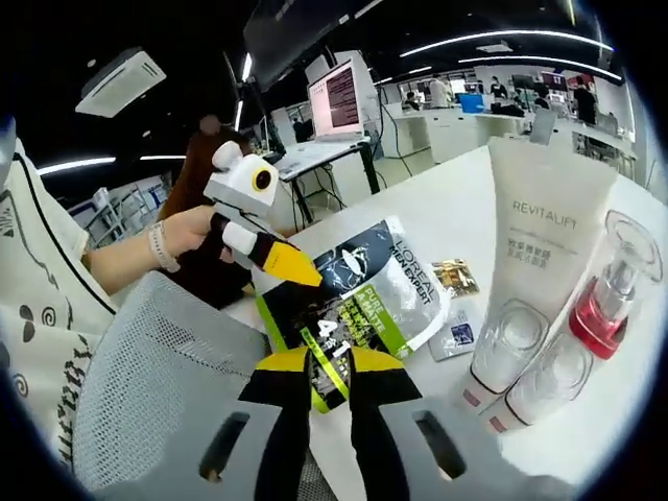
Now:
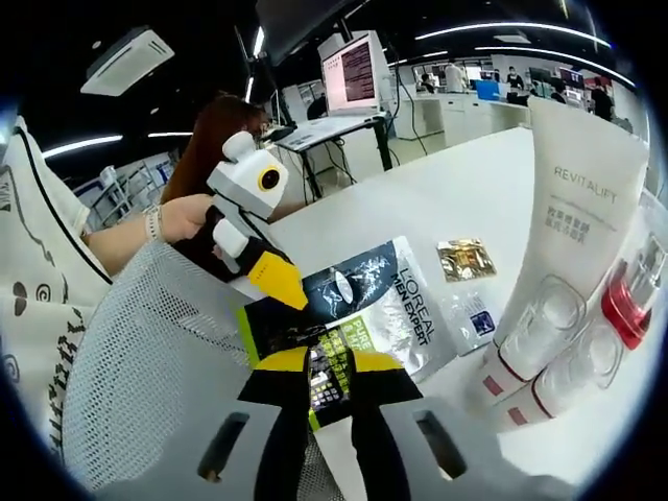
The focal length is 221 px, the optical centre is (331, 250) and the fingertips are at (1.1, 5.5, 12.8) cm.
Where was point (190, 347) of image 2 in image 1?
[191, 371]
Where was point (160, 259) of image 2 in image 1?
[159, 291]
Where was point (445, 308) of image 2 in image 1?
[429, 324]
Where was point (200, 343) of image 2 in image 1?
[200, 368]
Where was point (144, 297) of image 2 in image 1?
[146, 326]
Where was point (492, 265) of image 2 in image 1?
[474, 284]
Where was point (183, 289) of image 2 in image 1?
[181, 317]
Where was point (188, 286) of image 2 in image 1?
[186, 314]
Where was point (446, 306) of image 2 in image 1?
[430, 323]
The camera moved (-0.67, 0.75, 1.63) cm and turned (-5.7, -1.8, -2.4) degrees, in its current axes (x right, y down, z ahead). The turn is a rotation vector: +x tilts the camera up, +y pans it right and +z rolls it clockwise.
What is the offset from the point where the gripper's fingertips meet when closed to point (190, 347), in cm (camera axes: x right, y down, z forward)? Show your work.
In image 1: (191, 371)
Lens distortion: too large to triangulate
Depth by eye ~ 16.5 cm
Right of the camera ~ -13.4 cm
Down from the camera ~ 9.2 cm
Offset = (right, down, depth) - fingertips = (-13.4, 9.2, 16.5) - (1.1, 5.5, 12.8) = (-14.5, 3.7, 3.7) cm
If I closed now, would that point be between the fingertips? no
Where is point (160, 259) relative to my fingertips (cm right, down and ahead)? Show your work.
In image 1: (159, 291)
Lens distortion: too large to triangulate
Depth by eye ~ 17.4 cm
Right of the camera ~ -17.2 cm
Down from the camera ~ 0.9 cm
Offset = (right, down, depth) - fingertips = (-17.2, 0.9, 17.4) - (1.1, 5.5, 12.8) = (-18.3, -4.6, 4.6) cm
If I closed now, would that point be between the fingertips? no
